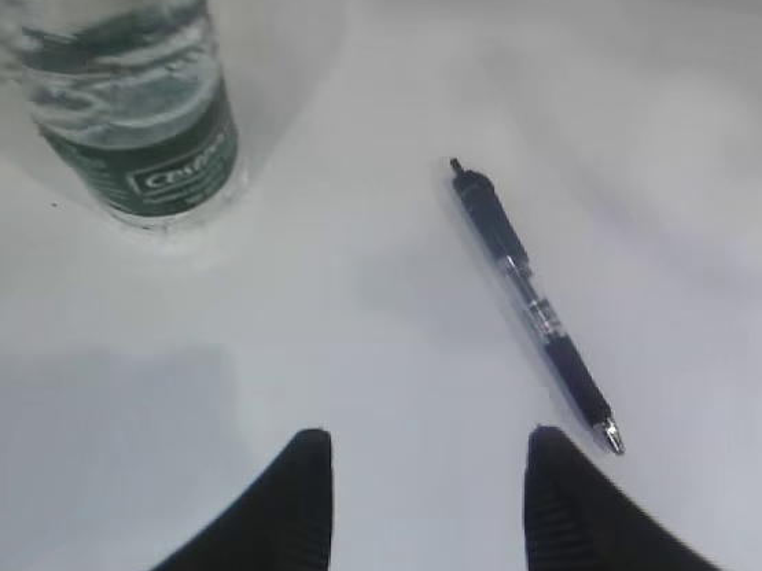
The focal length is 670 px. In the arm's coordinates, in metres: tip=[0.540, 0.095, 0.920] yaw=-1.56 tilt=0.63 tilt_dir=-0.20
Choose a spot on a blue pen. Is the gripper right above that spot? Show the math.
Blue pen: pixel (533, 305)
Going straight down, the gripper lands at: (368, 471)
Offset right in the picture ≈ 0.069 m
Offset up in the picture ≈ 0.069 m
Picture right, in the arm's axes = (cos(yaw), sin(yaw)) = (cos(-1.56), sin(-1.56)) = (0.011, -1.000)
Picture up, in the arm's axes = (-sin(yaw), cos(yaw)) = (1.000, 0.011)
Move = offset right × picture right + offset up × picture up = 0.069 × (0.011, -1.000) + 0.069 × (1.000, 0.011) = (0.070, -0.068) m
Goal = tip + move = (0.540, 0.095) + (0.070, -0.068) = (0.610, 0.027) m
Length of the move = √(0.070² + (-0.068)²) = 0.098 m
Lined up (within 0.02 m)? 0.098 ≥ 0.02, so no
